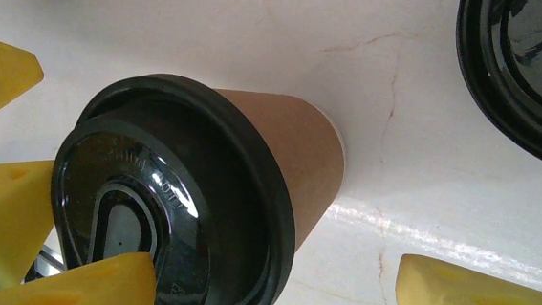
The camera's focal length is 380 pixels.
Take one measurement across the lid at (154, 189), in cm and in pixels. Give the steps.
True span ≈ 7.7 cm
Edges: (80, 118), (272, 302)
Span in the image = √((272 − 80)² + (302 − 118)²) = 266 px
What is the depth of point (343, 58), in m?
0.179
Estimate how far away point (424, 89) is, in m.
0.163
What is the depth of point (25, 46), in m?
0.317
